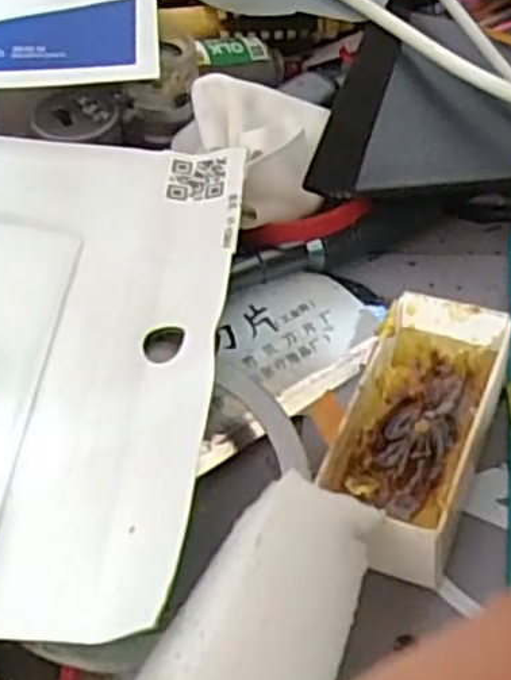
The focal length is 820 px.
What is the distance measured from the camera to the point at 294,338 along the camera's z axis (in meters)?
0.165

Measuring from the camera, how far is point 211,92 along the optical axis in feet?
0.595

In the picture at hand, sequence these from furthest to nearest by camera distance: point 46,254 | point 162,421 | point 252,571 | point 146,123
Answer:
point 146,123
point 46,254
point 162,421
point 252,571

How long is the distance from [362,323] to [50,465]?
0.069 meters

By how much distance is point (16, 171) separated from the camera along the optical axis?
0.171m

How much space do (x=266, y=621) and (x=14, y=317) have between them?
0.073m

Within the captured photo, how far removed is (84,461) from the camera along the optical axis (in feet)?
0.428

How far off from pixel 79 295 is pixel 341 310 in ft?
0.175

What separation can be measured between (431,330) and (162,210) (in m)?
0.058

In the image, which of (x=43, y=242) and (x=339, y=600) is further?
(x=43, y=242)

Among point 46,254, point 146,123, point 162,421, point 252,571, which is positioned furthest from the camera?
point 146,123

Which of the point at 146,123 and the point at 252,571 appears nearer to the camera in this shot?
the point at 252,571

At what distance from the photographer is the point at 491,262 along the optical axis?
0.181 metres

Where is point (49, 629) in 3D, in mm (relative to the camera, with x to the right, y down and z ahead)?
(-28, 39, 116)

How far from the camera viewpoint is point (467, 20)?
198 millimetres

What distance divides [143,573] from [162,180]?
0.272 feet

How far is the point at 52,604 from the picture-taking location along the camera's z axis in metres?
0.118

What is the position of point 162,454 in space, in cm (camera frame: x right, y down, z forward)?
(-1.4, 1.8, 12.9)

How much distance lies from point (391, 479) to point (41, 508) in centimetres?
5.5

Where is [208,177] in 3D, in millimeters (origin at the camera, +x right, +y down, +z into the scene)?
(-10, -33, 168)

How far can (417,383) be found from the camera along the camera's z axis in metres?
0.148

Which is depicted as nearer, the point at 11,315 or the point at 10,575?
the point at 10,575

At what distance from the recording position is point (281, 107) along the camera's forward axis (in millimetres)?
184
